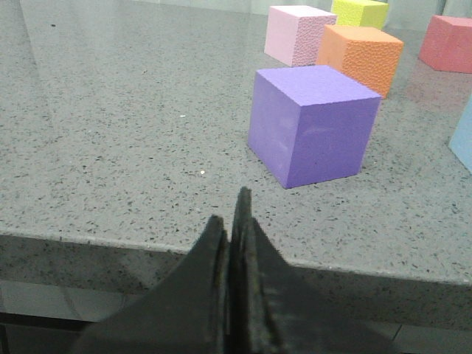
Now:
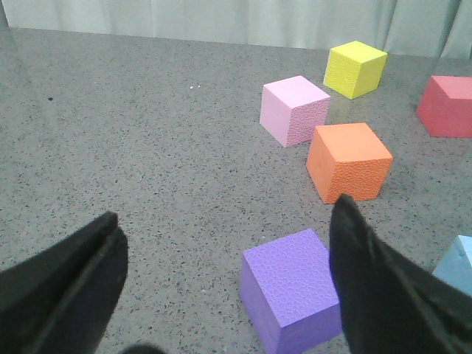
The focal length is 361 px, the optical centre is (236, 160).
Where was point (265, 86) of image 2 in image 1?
[271, 9]
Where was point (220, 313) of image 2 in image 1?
[227, 154]
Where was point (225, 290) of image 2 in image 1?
[232, 141]
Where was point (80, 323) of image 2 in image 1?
on the gripper
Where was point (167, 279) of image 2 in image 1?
[170, 131]
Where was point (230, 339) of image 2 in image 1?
[238, 170]
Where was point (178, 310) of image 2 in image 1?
[181, 150]
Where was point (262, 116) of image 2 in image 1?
[268, 38]
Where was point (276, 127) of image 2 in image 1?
[281, 47]
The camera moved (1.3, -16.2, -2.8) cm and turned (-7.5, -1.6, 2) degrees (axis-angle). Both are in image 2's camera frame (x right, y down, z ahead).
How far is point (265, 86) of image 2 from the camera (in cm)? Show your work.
Same point in image 1: (271, 9)
Lens distortion: small
Without the rotation = (271, 9) rotated by (7.5, 1.6, -2) degrees = (277, -52)
Shift in y = -52 - 86 = -138 px
Pixels from centre = -52 - 160 = -212 px
Depth = (focal length · move down - pixels from centre · move ahead) / shift = (361 · (-16.2) - (-212) · (-2.8)) / (-138) = (-5848.2 - 593.6) / (-138) = -6441.8 / (-138) = 46.7 cm
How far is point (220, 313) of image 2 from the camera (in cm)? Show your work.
Same point in image 1: (227, 154)
Lens distortion: small
Without the rotation = (227, 154) rotated by (7.5, 1.6, -2) degrees = (236, 107)
Shift in y = 107 - 313 = -206 px
Pixels from centre = 107 - 160 = -53 px
Depth = (focal length · move down - pixels from centre · move ahead) / shift = (361 · (-16.2) - (-53) · (-2.8)) / (-206) = (-5848.2 - 148.4) / (-206) = -5996.6 / (-206) = 29.1 cm
